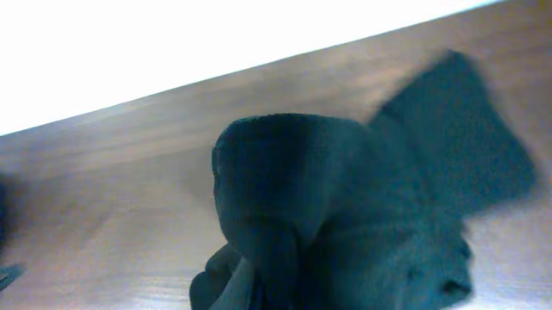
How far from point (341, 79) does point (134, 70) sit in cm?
39.7

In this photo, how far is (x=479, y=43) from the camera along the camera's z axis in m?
0.425

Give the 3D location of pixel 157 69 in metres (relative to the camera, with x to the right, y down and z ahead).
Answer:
(-0.229, -0.167, 0.548)

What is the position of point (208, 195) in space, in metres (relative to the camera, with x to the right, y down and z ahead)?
(-0.119, 0.076, 0.509)

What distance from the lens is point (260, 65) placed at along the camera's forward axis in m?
0.551

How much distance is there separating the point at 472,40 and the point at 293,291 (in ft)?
1.713

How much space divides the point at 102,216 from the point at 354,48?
1.969 ft

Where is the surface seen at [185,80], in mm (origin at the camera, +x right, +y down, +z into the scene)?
(-185, -156, 591)

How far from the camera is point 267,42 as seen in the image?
1.620 feet

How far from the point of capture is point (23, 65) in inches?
20.39

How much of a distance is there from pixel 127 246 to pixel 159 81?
33.9cm

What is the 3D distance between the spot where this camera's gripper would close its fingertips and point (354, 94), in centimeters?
42.1

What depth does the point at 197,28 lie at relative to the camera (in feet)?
1.493

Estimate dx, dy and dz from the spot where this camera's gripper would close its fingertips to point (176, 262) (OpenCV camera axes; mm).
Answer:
(-172, 157, 399)

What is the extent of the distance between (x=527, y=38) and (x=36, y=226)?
1004mm

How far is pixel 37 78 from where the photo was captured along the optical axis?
55.9 cm

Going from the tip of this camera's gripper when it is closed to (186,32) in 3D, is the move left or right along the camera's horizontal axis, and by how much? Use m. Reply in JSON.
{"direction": "left", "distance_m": 0.143}

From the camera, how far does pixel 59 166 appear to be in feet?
2.196

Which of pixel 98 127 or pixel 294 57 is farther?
pixel 98 127

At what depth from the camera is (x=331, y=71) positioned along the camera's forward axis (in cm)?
49.6

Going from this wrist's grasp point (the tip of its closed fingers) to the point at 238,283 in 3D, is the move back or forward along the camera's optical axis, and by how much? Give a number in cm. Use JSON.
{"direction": "back", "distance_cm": 3.1}

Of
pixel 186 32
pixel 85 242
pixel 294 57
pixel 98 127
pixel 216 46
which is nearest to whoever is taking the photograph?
pixel 186 32

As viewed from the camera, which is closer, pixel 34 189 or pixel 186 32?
pixel 186 32

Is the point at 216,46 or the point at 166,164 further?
the point at 166,164

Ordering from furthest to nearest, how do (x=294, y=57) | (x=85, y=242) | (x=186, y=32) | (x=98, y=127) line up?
1. (x=98, y=127)
2. (x=85, y=242)
3. (x=294, y=57)
4. (x=186, y=32)

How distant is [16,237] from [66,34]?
1.674 feet

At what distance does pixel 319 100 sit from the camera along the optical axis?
0.488 m
